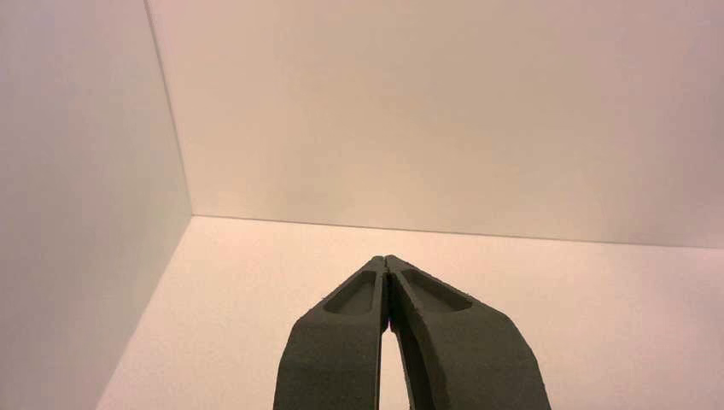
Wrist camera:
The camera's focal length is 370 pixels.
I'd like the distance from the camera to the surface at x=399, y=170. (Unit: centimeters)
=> 60 cm
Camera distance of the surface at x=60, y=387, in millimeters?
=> 360 mm
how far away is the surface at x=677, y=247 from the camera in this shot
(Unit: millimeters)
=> 723 mm
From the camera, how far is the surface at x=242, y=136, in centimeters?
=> 56 cm
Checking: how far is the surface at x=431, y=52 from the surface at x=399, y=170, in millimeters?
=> 185 mm
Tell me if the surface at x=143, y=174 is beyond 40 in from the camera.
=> No
